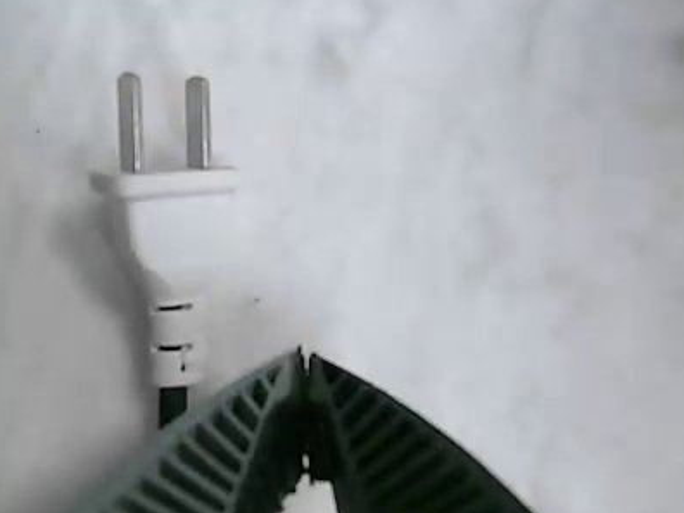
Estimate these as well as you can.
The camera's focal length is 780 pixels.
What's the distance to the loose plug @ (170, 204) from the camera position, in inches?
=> 4.6 inches.
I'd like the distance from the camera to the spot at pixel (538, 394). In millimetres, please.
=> 129 millimetres.
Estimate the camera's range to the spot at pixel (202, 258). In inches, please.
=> 4.8 inches.
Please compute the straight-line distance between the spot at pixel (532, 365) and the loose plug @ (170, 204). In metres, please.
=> 0.063 metres.
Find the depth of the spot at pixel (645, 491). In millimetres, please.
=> 128 millimetres.
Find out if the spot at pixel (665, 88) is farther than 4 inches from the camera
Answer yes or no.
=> Yes.
